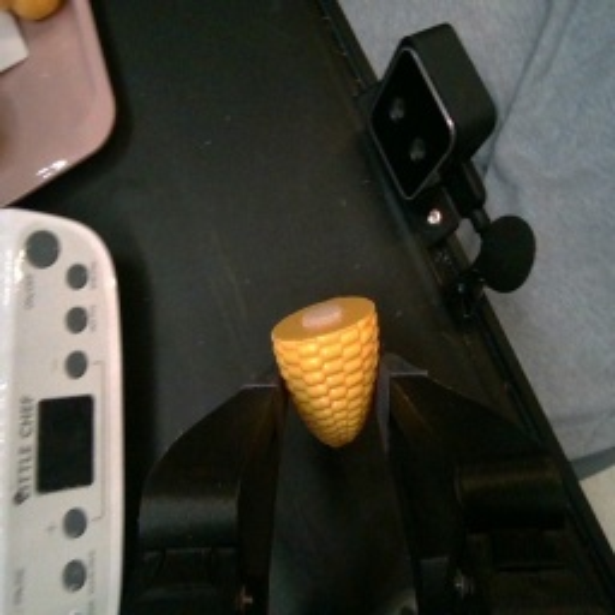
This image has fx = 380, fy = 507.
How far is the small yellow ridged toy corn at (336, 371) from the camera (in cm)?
12.5
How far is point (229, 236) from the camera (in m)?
0.196
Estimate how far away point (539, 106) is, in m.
0.371
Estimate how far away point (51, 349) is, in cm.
15.8
